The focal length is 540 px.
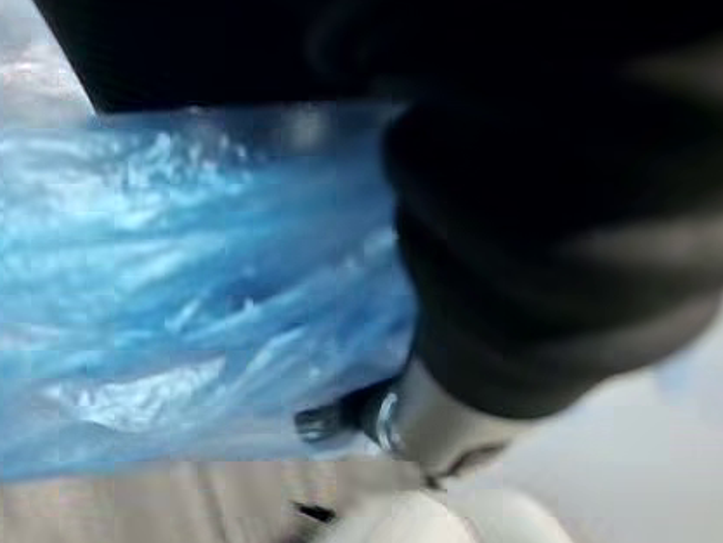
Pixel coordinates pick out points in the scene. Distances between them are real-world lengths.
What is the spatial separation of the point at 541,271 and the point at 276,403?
0.074 meters

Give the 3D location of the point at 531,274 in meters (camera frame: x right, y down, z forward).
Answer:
(0.020, 0.001, 0.065)

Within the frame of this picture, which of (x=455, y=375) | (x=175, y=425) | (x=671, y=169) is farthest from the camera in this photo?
(x=175, y=425)

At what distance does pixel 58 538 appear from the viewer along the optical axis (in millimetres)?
639

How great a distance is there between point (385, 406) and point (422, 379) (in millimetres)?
27

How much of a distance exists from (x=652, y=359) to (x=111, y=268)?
0.309 feet

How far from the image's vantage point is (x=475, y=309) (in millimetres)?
73

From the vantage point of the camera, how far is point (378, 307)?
11.6 cm

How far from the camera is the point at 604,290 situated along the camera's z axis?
6.5cm

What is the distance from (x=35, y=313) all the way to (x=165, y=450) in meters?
0.043

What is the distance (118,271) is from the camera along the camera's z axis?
9.5cm

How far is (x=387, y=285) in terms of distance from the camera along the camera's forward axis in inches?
4.46

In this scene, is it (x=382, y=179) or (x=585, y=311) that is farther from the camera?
(x=382, y=179)

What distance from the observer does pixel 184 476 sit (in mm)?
828

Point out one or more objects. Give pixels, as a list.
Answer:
- crinkled blue bag (78, 290)

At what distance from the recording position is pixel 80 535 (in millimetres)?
665

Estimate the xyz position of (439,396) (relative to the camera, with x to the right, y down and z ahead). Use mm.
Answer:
(13, 21, 91)
